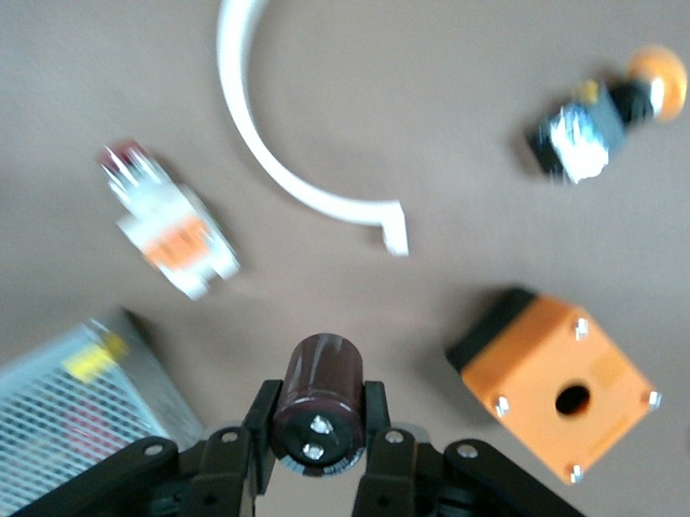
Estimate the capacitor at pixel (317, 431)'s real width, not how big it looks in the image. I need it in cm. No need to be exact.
3 centimeters

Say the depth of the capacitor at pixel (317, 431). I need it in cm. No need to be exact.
13 centimeters

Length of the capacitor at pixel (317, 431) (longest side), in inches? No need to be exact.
2 inches

